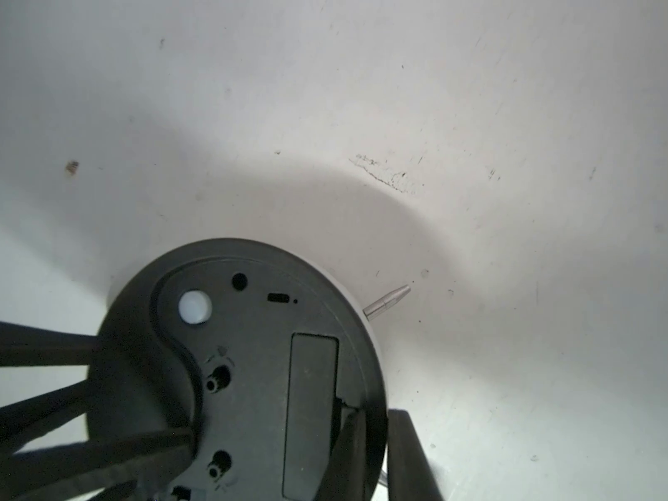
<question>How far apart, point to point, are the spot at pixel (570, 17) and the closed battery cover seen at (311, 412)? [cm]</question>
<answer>roughly 21.0 cm</answer>
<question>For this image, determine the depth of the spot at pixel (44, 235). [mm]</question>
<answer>Somewhere near 195 mm.</answer>
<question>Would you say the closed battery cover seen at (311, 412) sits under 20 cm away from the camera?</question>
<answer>Yes</answer>
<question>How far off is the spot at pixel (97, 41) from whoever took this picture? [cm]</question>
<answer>About 19.6 cm.</answer>
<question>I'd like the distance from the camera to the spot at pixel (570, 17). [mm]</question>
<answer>The camera is 137 mm from the spot at pixel (570, 17).</answer>
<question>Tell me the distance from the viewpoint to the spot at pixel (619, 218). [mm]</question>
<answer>Estimated at 126 mm.</answer>
